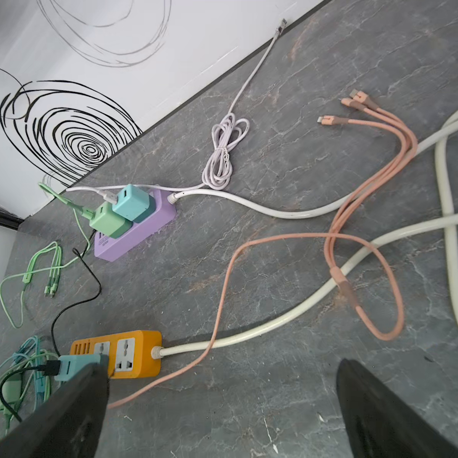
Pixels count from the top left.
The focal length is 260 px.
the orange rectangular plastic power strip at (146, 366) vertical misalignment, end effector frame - down by 184 millimetres
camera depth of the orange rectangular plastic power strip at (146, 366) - 300 millimetres
